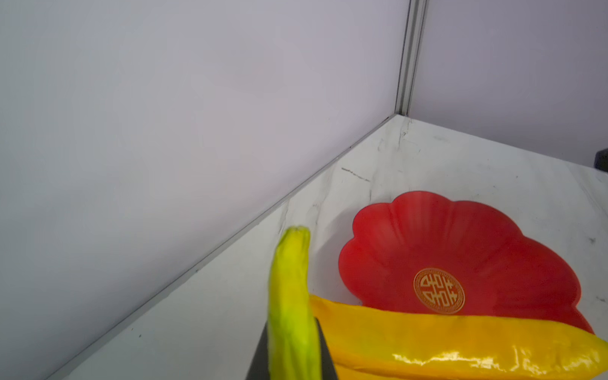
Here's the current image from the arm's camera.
From this vantage point, how far off is point (247, 213)? Round it.
Answer:
It's roughly 47 centimeters from the lens.
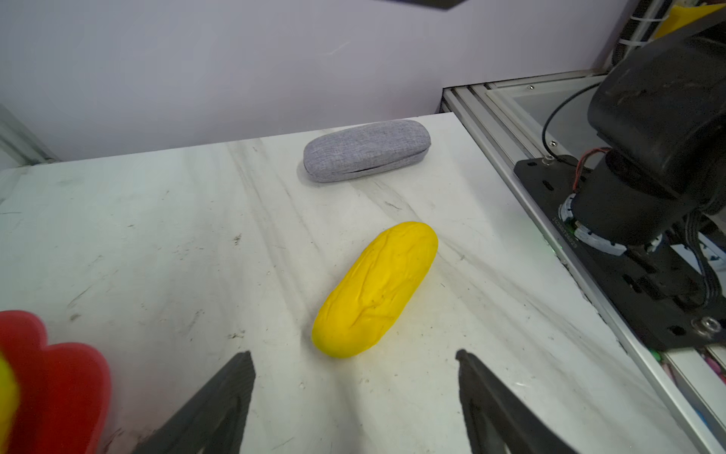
From this vantage point, how far off is point (247, 221)? Round it.
Answer:
It's roughly 28 centimeters from the lens.
